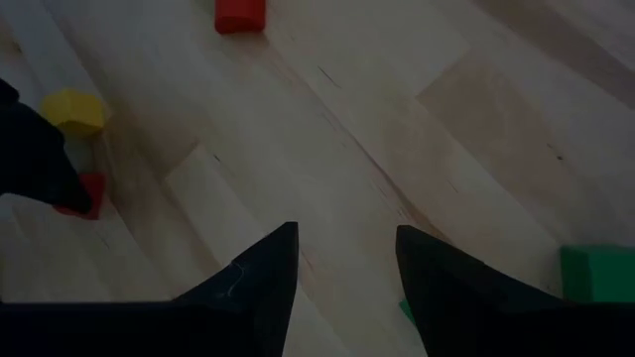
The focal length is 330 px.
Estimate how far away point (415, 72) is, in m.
0.212
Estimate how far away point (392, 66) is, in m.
0.216
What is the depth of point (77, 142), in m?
0.286
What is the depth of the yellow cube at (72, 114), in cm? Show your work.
Real size ~ 3.6 cm
Edges: (66, 134), (79, 92)
Apparent size = sqrt((79 - 66)**2 + (134 - 92)**2) = 44 px
Depth = focal length * real size / apparent size = 330 * 3.6 / 44 = 27.0 cm
